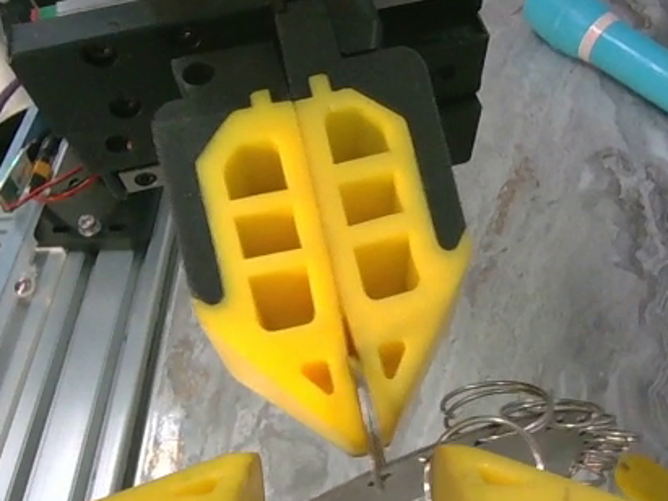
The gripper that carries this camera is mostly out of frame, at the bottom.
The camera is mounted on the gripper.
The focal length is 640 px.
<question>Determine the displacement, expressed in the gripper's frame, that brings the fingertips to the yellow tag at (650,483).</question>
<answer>Right 0.136 metres / down 0.146 metres / forward 0.137 metres</answer>
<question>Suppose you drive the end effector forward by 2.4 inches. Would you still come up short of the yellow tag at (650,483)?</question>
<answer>Yes</answer>
